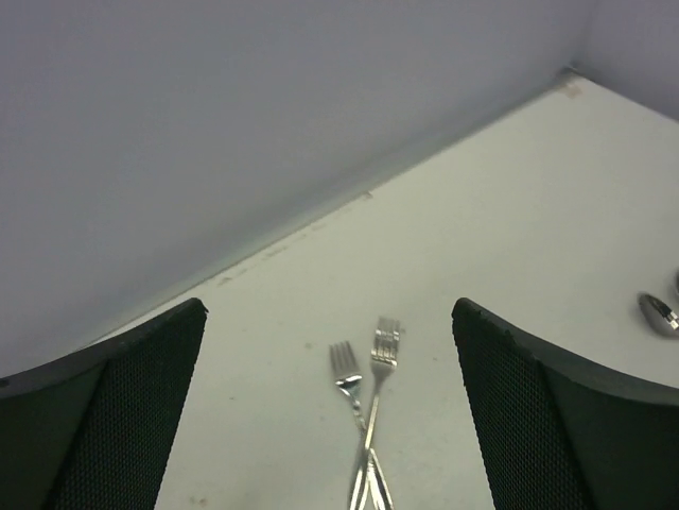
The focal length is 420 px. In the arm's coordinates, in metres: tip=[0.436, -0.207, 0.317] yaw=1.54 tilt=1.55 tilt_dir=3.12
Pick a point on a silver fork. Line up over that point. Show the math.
Silver fork: pixel (387, 335)
Going straight down, the gripper lands at: (382, 495)
Offset right in the image ≈ 0.015 m
Offset up in the image ≈ 0.158 m
Image right, in the arm's axes = (cos(yaw), sin(yaw)) = (cos(1.54), sin(1.54)) = (0.031, 1.000)
Image up, in the arm's axes = (-sin(yaw), cos(yaw)) = (-1.000, 0.031)
Move = offset right * image right + offset up * image up = 0.015 * (0.031, 1.000) + 0.158 * (-1.000, 0.031) = (-0.158, 0.020) m
Target = tip + move = (0.436, -0.207) + (-0.158, 0.020) = (0.278, -0.187) m
Length of the move = sqrt((-0.158)^2 + 0.020^2) = 0.159 m
Lined up already (within 0.02 m)? 0.159 >= 0.02, so no
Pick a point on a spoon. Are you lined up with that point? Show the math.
Spoon: pixel (659, 313)
Going straight down, the gripper lands at: (382, 495)
Offset right in the image ≈ 0.293 m
Offset up in the image ≈ 0.148 m
Image right, in the arm's axes = (cos(yaw), sin(yaw)) = (cos(1.54), sin(1.54)) = (0.031, 1.000)
Image up, in the arm's axes = (-sin(yaw), cos(yaw)) = (-1.000, 0.031)
Move = offset right * image right + offset up * image up = 0.293 * (0.031, 1.000) + 0.148 * (-1.000, 0.031) = (-0.139, 0.298) m
Target = tip + move = (0.436, -0.207) + (-0.139, 0.298) = (0.297, 0.091) m
Length of the move = sqrt((-0.139)^2 + 0.298^2) = 0.329 m
Lined up (within 0.02 m)? 0.329 >= 0.02, so no
